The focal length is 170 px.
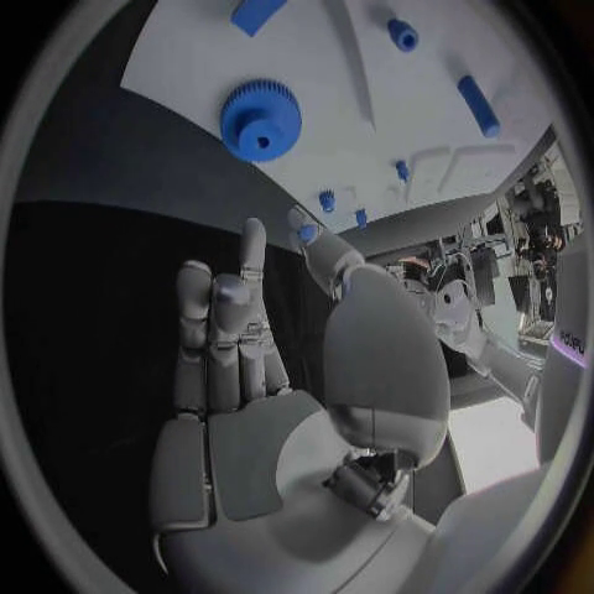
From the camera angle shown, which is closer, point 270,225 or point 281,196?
point 281,196

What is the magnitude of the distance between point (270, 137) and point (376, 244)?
0.556m

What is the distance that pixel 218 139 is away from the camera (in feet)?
0.356

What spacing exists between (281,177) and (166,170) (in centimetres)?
12.4

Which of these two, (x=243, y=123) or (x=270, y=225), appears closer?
(x=243, y=123)

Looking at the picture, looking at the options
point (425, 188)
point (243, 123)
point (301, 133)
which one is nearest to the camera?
point (243, 123)

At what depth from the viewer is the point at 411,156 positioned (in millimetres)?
142

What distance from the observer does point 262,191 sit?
0.196 m

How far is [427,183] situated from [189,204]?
1.107ft

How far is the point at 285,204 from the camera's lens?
0.779ft

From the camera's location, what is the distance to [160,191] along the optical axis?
0.452 ft

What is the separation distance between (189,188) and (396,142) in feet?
0.750

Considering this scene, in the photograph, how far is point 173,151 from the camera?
0.102 meters

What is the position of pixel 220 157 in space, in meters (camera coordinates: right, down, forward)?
(-0.067, -0.105, 0.129)

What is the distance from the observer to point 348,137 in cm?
12.6

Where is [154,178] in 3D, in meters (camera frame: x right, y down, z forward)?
(-0.141, -0.096, 0.118)

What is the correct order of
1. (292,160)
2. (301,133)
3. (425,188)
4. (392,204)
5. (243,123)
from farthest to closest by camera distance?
(392,204)
(425,188)
(292,160)
(301,133)
(243,123)

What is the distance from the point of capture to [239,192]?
18.8 cm

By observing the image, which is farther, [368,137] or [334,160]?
[334,160]

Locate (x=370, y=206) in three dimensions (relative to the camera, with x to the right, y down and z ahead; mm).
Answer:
(140, -129, 264)

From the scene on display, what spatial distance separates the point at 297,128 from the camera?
0.333 ft

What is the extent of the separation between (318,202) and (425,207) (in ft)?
0.845

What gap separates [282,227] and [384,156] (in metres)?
0.207
